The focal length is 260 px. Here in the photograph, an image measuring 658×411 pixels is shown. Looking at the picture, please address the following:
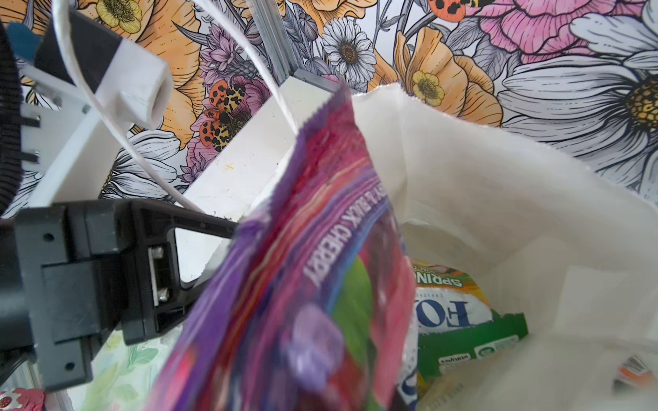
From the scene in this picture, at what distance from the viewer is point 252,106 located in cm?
65.9

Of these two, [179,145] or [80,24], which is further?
[179,145]

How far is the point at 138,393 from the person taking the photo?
380 mm

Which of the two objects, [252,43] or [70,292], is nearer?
[70,292]

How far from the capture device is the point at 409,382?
7.2 cm

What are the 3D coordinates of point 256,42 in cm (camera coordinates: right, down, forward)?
(-16.1, -33.3, 59.5)

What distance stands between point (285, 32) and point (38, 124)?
58.2 centimetres

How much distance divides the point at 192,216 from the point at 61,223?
0.173ft

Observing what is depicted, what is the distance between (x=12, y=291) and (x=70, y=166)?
0.169 feet

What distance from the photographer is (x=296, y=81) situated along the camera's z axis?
61.6cm

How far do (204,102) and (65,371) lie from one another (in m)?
0.561

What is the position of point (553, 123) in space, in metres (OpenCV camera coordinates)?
(0.297, -0.101, 0.369)

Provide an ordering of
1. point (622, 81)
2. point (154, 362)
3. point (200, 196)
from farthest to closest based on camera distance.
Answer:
point (200, 196)
point (154, 362)
point (622, 81)

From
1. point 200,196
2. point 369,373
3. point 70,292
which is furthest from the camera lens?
point 200,196

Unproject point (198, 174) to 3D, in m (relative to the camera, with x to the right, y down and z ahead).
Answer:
(-0.312, -0.067, 0.622)

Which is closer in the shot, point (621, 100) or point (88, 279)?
point (88, 279)

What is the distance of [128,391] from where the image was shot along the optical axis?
385mm

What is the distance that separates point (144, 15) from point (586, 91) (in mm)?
618

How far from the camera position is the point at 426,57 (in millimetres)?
422

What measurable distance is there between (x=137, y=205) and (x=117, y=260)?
24 millimetres

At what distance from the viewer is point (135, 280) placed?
4.71 inches

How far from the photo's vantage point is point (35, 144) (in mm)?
116

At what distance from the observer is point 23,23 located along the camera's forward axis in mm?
337
